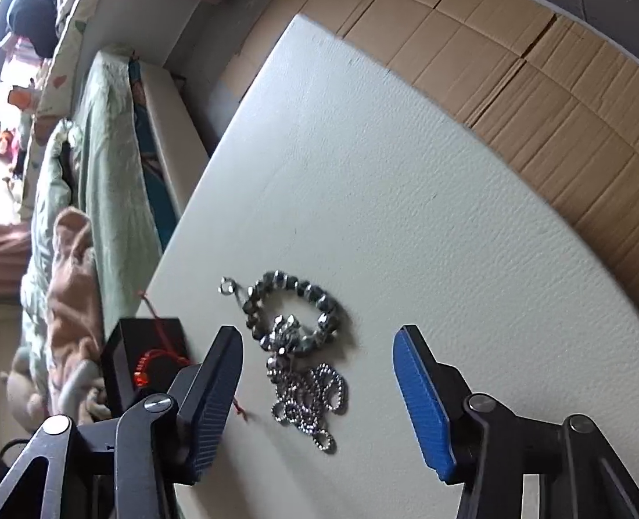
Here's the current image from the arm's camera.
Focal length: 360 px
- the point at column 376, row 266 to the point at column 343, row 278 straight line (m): 0.022
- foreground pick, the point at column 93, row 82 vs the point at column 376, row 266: point at column 376, row 266
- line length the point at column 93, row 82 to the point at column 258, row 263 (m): 1.244
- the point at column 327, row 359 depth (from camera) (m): 0.187
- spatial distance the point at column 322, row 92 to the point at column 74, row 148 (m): 0.970
